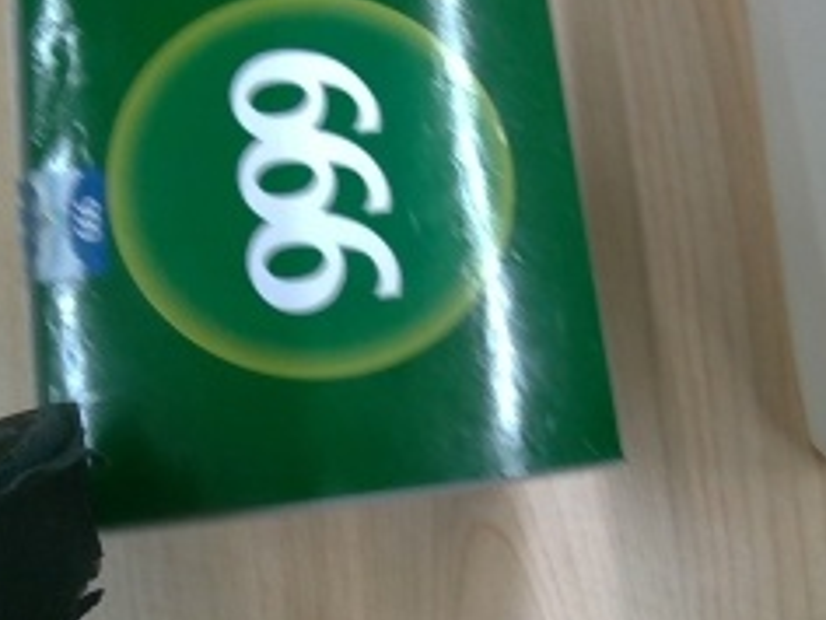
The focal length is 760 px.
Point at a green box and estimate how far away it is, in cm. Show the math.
Pixel: (320, 334)
Endpoints: (28, 250), (577, 184)
Span in pixels = √((577 − 28)² + (250 − 184)²) = 553 px
Physical span ≈ 7.5 cm
Depth = focal length × physical span / span in pixels = 760 × 7.5 / 553 = 10.3 cm
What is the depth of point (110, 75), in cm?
10.2
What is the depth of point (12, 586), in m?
0.070
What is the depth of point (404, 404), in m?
0.099
